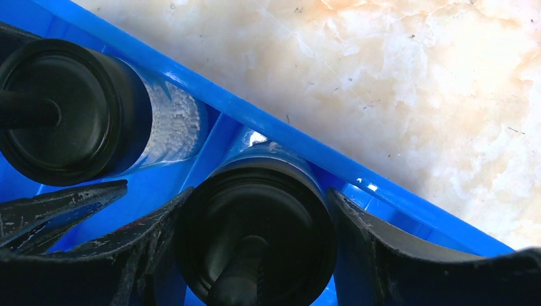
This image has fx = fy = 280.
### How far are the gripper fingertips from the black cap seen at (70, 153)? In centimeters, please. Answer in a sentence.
The straight-line distance between the gripper tips and the black cap seen at (70, 153) is 9 centimetres.

